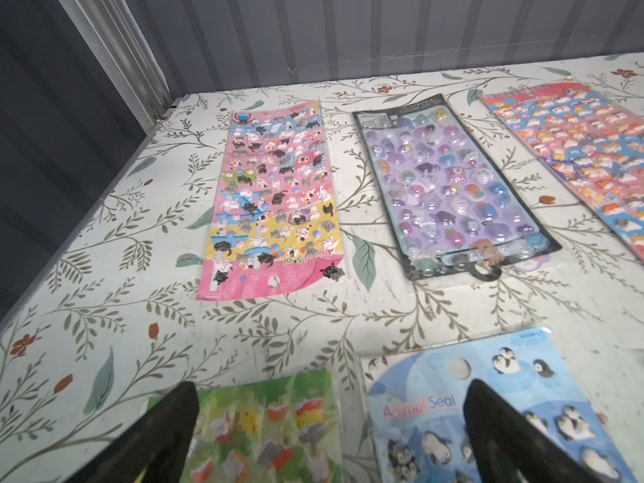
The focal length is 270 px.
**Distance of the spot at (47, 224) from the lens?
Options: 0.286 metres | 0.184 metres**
0.286 metres

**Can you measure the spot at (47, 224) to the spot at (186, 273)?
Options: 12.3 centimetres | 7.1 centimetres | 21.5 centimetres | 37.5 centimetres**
21.5 centimetres

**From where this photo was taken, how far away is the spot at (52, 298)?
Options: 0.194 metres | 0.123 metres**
0.194 metres

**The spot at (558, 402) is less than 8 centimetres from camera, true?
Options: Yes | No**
No

